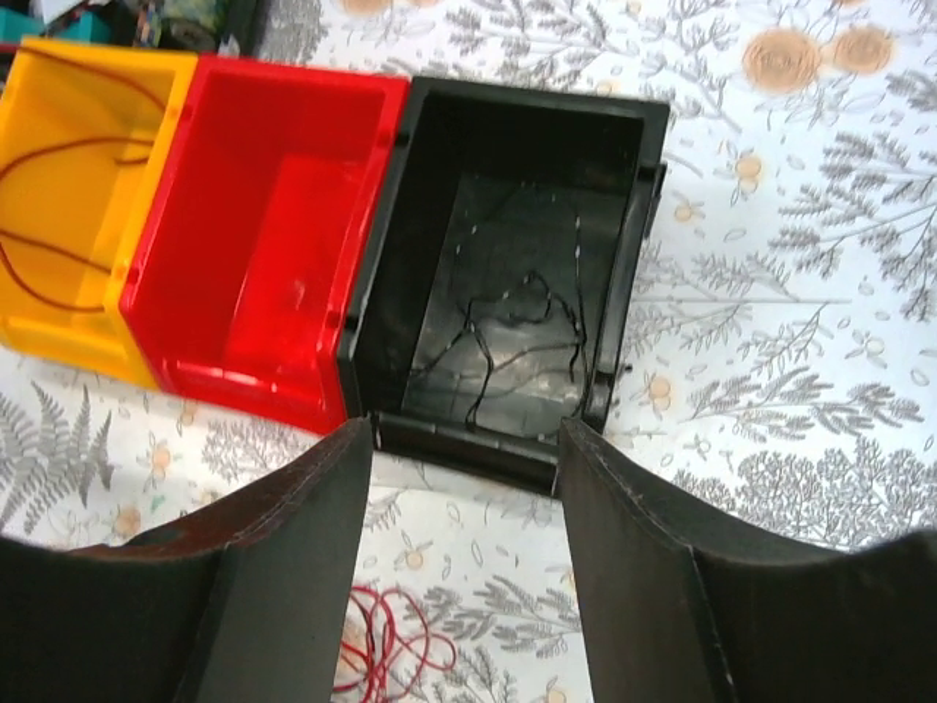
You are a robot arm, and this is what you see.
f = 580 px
Out of the yellow bin at column 85, row 135 and the red plastic bin at column 242, row 274, the one positioned closer to the gripper's fingertips is the red plastic bin.
Side of the black plastic bin at column 519, row 204 the gripper is on (as seen in the image): left
